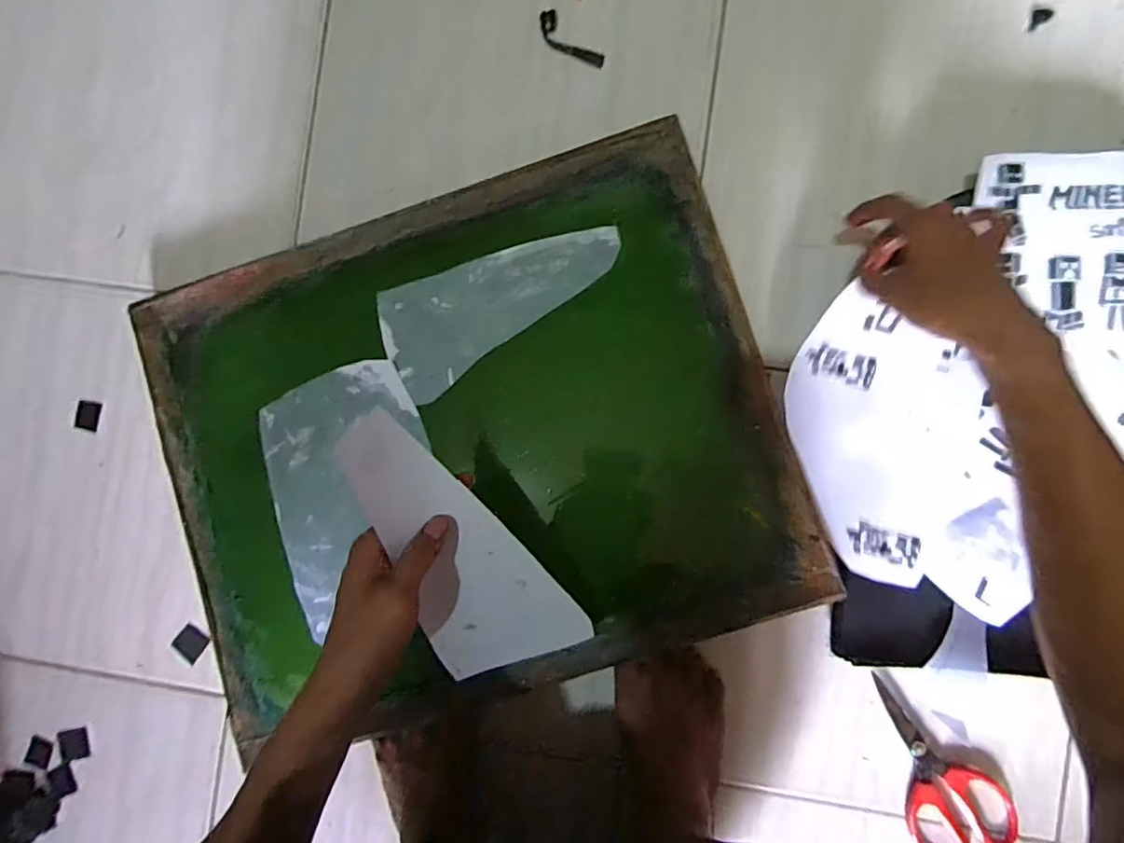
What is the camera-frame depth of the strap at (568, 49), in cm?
56.1
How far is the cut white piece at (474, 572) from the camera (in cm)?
41.7
